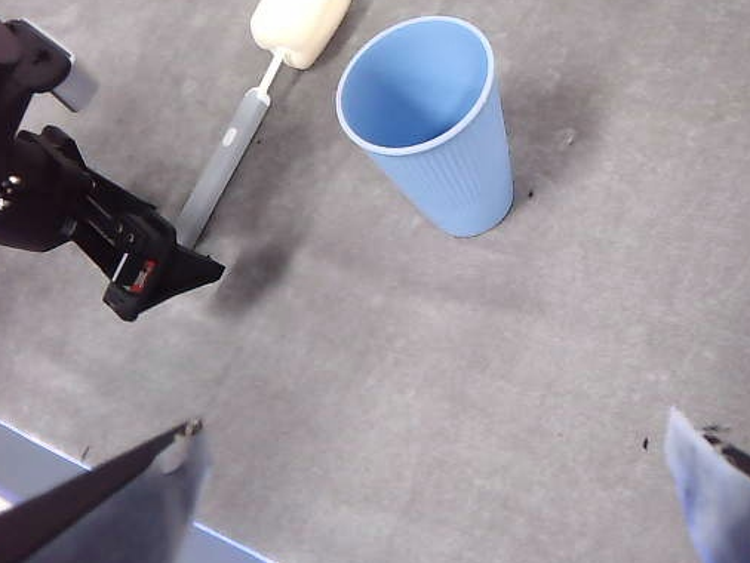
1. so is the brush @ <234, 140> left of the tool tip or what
yes
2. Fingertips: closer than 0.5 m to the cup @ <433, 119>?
yes
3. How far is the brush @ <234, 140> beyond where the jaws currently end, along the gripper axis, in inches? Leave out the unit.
15.1
